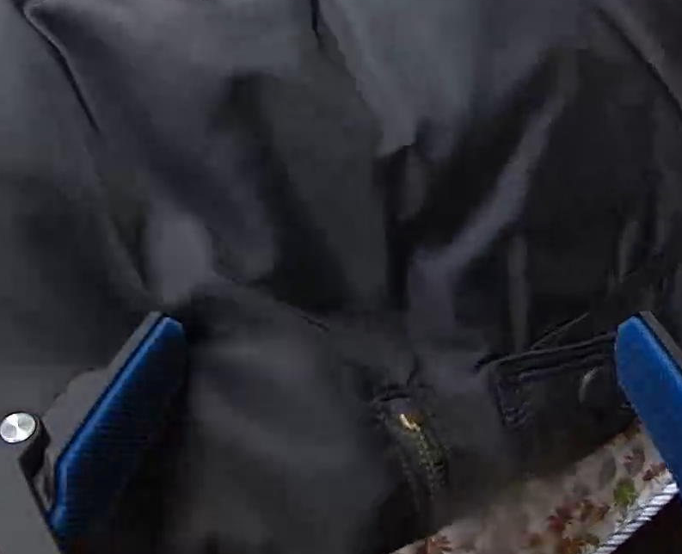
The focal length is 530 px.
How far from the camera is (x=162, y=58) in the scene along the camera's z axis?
12.8cm

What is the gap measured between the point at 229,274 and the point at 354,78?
0.069m

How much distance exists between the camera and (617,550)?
17.8cm

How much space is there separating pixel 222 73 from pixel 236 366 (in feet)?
0.244

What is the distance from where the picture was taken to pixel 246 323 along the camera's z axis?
0.399 feet

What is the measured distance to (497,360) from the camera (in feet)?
0.441

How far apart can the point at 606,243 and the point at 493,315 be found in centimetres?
5.4

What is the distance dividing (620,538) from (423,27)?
0.215m

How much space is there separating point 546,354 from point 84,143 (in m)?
0.133

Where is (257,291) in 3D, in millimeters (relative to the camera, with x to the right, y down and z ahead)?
(-20, 4, 124)

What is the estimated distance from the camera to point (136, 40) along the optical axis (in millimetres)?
128

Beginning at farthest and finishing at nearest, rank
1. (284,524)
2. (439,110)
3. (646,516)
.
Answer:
(646,516), (439,110), (284,524)

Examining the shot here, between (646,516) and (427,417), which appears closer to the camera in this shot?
(427,417)

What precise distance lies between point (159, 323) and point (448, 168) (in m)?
0.088

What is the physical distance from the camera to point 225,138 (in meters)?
0.127

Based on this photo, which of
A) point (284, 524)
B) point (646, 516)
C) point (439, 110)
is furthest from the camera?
point (646, 516)

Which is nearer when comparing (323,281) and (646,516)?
(323,281)

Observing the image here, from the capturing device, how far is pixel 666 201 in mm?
174

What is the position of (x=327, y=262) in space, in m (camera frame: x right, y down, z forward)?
(-0.003, -0.003, 0.131)

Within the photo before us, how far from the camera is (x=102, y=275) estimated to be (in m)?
0.115

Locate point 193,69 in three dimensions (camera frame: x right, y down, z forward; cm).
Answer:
(-4.1, -5.3, 12.9)

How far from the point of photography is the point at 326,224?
0.132m
